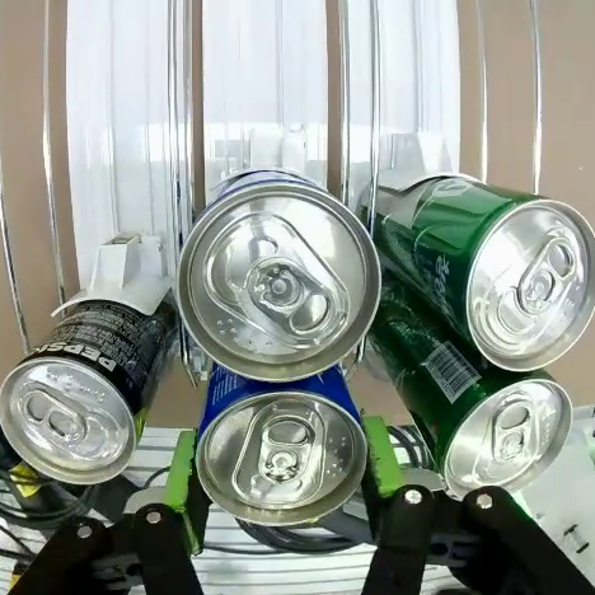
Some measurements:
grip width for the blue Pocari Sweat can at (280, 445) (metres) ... 0.048
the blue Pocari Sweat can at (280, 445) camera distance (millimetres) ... 126
